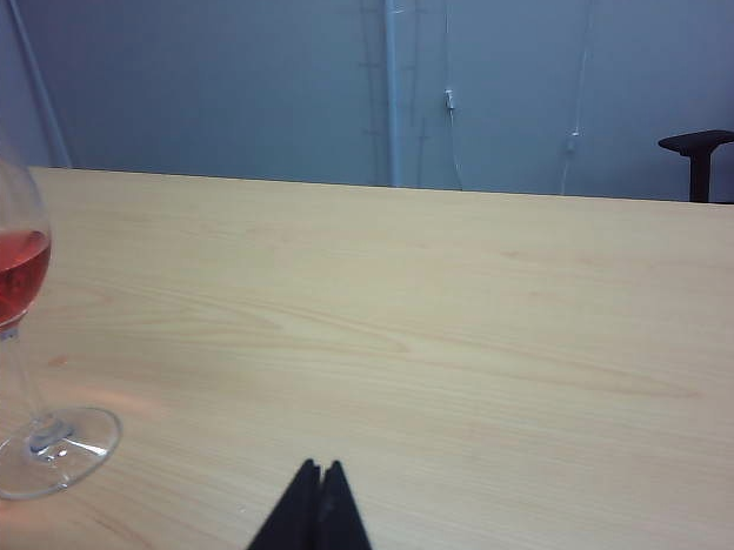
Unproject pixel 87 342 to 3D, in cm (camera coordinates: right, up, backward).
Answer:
(-22.5, -5.5, -43.8)

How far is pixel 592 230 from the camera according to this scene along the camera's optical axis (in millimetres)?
612

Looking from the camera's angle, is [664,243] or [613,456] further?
[664,243]

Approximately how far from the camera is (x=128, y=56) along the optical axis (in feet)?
8.24

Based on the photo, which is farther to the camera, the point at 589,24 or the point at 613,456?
the point at 589,24

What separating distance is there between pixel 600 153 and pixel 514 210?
5.193 feet

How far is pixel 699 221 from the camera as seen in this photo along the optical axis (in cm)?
62.6

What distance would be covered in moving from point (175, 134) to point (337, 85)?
87.7cm

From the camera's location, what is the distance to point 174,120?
258.7 cm

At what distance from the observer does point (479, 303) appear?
1.563 ft

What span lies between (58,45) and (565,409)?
3.02 meters

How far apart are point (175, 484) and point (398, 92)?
2.12 m

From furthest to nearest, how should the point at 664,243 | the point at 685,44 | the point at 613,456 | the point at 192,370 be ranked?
the point at 685,44
the point at 664,243
the point at 192,370
the point at 613,456

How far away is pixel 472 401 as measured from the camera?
36.0cm

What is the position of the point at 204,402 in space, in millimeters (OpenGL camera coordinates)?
(-111, -87, -368)

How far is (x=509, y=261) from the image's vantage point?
550 millimetres

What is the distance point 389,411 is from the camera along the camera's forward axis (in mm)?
353

